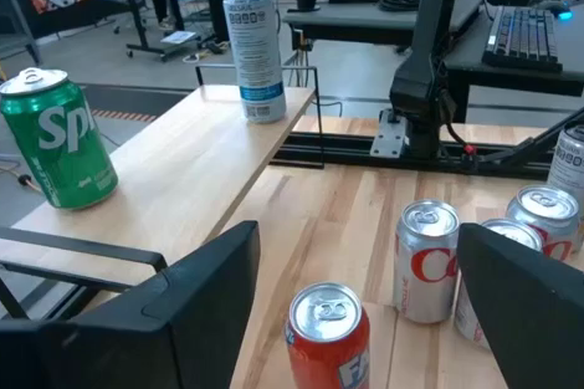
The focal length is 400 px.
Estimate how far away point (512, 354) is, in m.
0.08
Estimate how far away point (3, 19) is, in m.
3.58
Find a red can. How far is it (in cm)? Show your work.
Pixel: (328, 333)
Edges: (285, 335), (369, 335)
Size in pixels = 369 - 285 = 84 px
True size: about 6.2 cm
Depth = focal length * true size / size in pixels = 400 * 6.2 / 84 = 29.5 cm
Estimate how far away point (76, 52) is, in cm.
449.4
